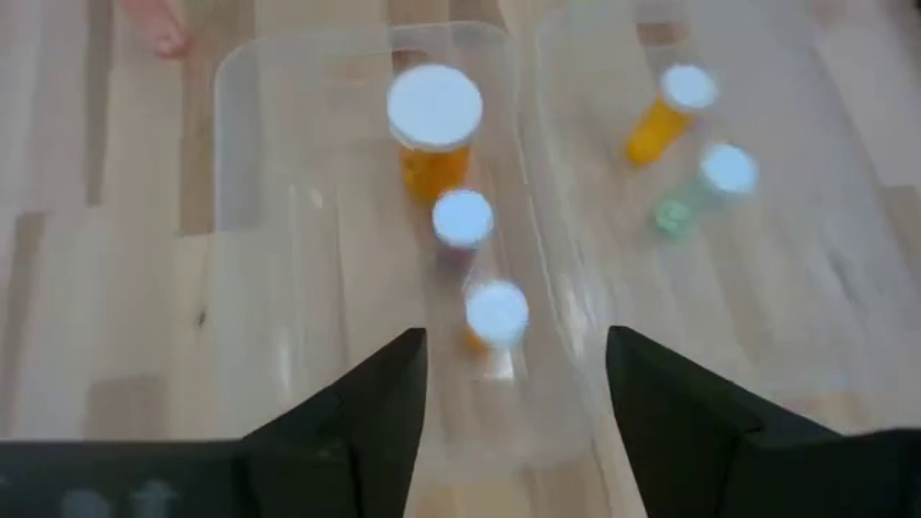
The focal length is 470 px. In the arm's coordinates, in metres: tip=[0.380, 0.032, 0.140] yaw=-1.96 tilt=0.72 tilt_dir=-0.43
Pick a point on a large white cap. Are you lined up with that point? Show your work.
Large white cap: pixel (435, 107)
Spot straight below the gripper: (474, 393)
Gap right in the picture ≈ -0.021 m
Gap up in the picture ≈ 0.121 m
Picture right, in the arm's axes = (cos(yaw), sin(yaw)) = (cos(-1.96), sin(-1.96)) = (-0.379, -0.925)
Picture up, in the arm's axes = (-sin(yaw), cos(yaw)) = (0.925, -0.379)
Move = gap right × picture right + gap up × picture up = -0.021 × (-0.379, -0.925) + 0.121 × (0.925, -0.379) = (0.120, -0.026) m
Target = tip + move = (0.380, 0.032) + (0.120, -0.026) = (0.500, 0.006) m
Length of the move = √(0.120² + (-0.026)²) = 0.123 m
Lined up (within 0.02 m)? 0.123 ≥ 0.02, so no
